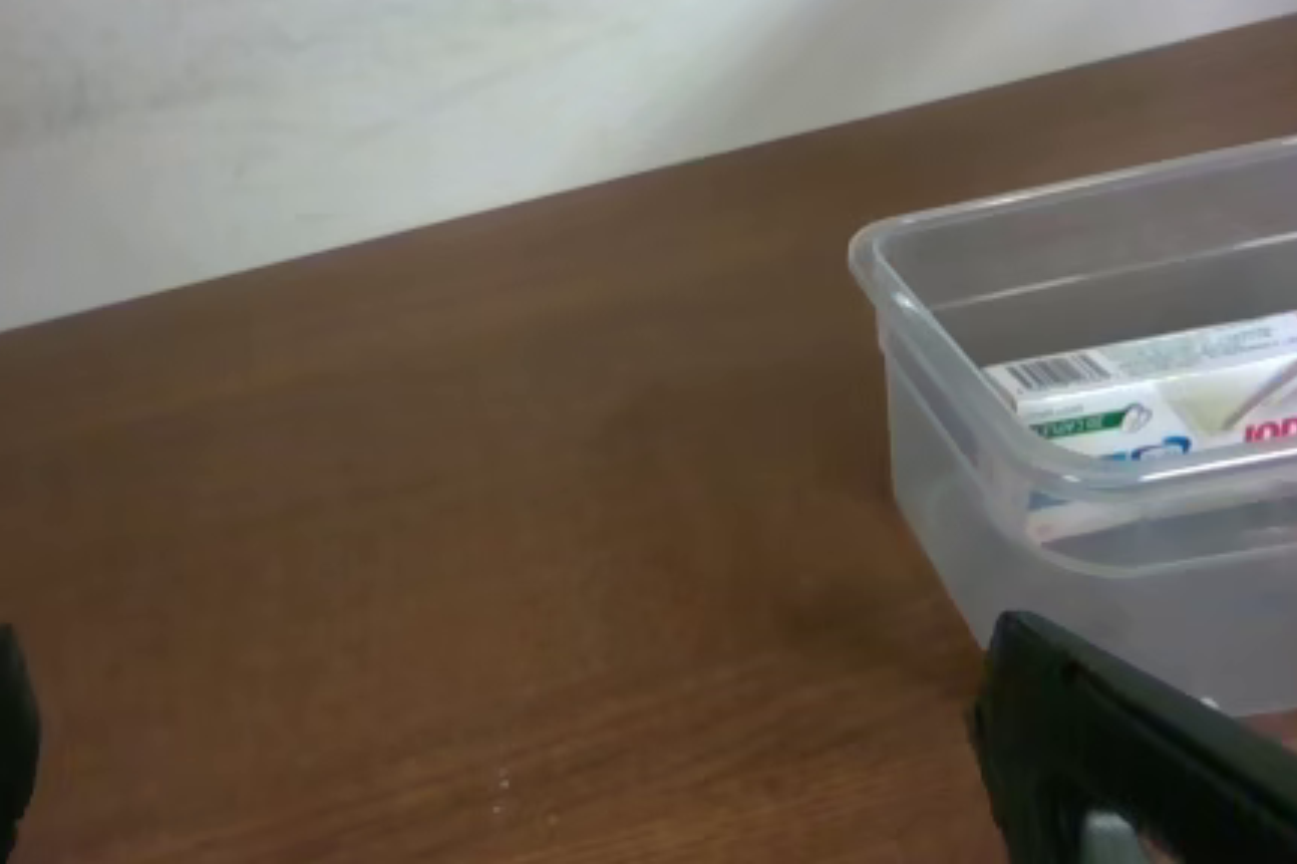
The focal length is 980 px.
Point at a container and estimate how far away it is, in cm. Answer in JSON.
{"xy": [1277, 582], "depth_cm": 21.8}
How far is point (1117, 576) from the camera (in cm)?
21.5
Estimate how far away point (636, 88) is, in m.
0.61
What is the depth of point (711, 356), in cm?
43.8
